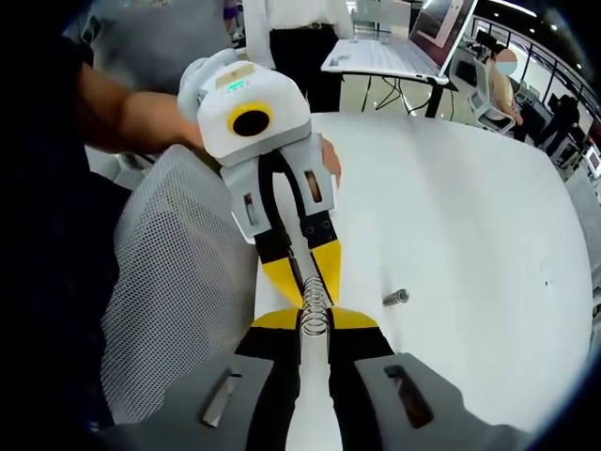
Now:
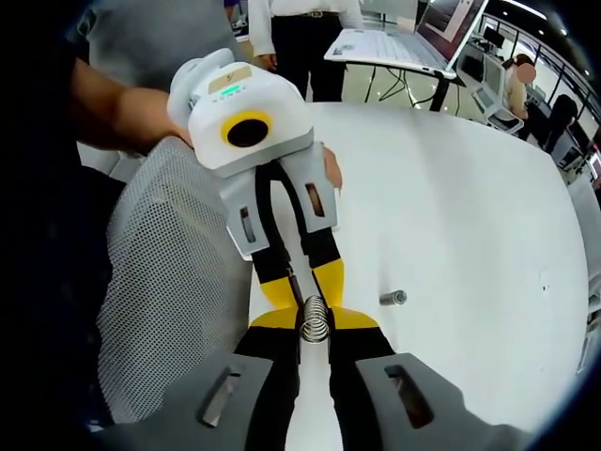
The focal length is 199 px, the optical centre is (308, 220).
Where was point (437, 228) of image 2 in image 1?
[436, 230]
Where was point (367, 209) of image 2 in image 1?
[367, 213]
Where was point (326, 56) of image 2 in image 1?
[323, 68]
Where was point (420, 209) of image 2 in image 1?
[418, 212]
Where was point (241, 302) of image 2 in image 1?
[246, 308]
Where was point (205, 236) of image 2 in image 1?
[210, 242]
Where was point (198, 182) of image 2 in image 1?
[203, 190]
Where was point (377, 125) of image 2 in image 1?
[374, 133]
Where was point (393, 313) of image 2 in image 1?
[397, 313]
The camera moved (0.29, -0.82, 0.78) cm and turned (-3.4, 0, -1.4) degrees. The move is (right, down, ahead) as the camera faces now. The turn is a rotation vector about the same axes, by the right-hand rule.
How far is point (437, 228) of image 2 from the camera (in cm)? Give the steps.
Match in image 1: (436, 230)
Lens distortion: too large to triangulate
Depth by eye ≈ 25.7 cm
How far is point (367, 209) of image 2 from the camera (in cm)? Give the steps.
Match in image 1: (367, 213)
Lens distortion: small
With the camera's turn undone = (367, 213) rotated by (3.4, 0, 1.4) degrees = (368, 203)
Disparity in y = 203 − 209 = -6 px, too small to triangulate
Depth by eye ≈ 28.2 cm
